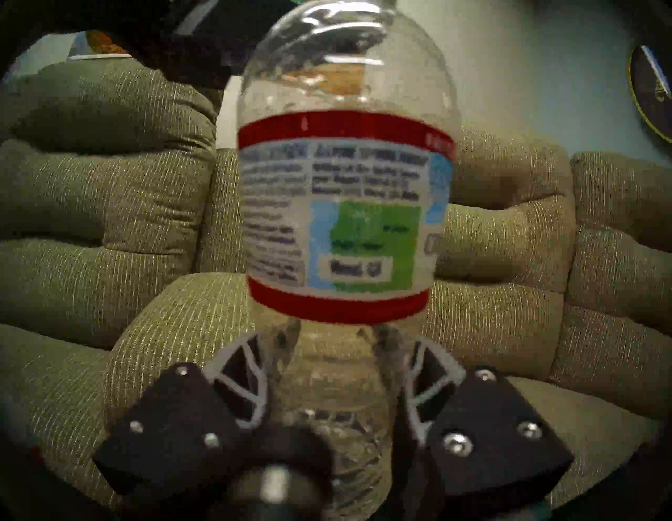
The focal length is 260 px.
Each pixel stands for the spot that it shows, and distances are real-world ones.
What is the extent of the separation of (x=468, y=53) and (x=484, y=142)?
880mm

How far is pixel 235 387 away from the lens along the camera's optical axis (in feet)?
0.227

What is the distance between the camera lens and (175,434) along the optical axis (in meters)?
0.049

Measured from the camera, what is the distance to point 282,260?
0.201 ft

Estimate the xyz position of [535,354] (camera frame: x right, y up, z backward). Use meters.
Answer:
(0.476, -0.232, -0.524)

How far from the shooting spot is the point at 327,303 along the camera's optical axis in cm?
6.0

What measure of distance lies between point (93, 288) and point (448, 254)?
731 millimetres

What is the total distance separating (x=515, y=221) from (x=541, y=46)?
159.8 cm

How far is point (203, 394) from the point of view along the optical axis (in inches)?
2.43

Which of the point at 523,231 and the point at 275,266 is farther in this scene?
the point at 523,231

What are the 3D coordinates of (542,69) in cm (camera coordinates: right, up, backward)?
(127.0, 112.0, -119.1)

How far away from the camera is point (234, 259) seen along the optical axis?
23.55 inches

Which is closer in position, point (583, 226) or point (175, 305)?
point (175, 305)

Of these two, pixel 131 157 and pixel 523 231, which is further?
pixel 523 231

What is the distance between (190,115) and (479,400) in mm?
662

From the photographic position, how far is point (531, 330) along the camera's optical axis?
521mm

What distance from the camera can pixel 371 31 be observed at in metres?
0.053

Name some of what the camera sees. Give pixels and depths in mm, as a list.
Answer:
- red-bordered label [345,218]: 55 mm
